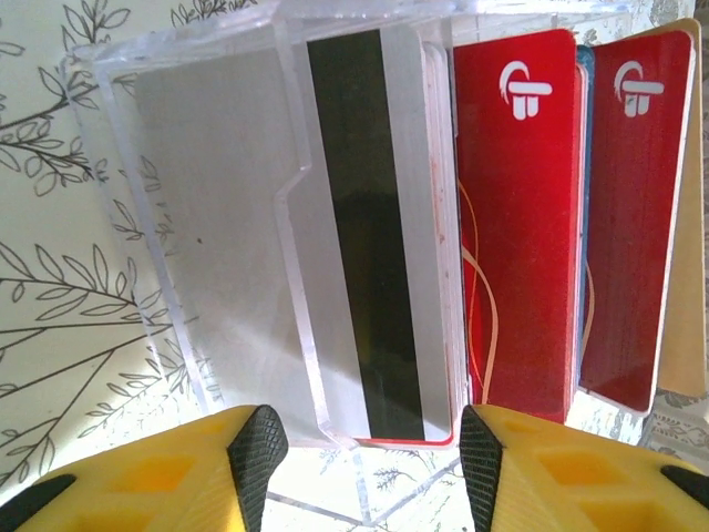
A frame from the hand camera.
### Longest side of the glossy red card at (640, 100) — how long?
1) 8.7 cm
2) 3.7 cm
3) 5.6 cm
1

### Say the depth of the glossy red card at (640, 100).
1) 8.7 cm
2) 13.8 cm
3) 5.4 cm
1

